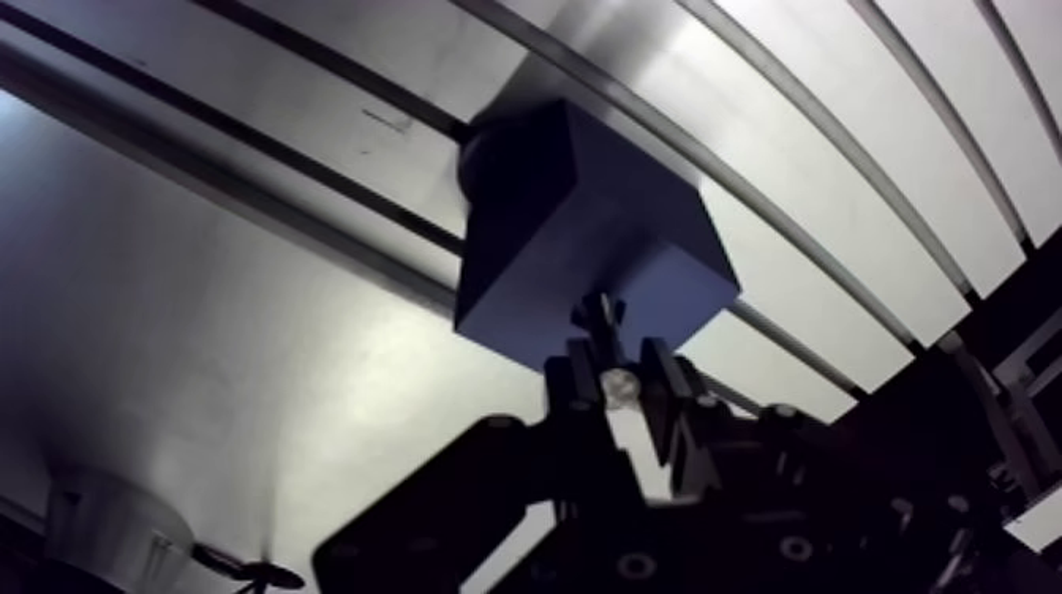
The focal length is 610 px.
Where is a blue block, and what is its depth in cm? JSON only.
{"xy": [588, 221], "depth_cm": 18.6}
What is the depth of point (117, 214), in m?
0.251
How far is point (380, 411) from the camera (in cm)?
34.0
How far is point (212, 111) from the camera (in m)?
0.238
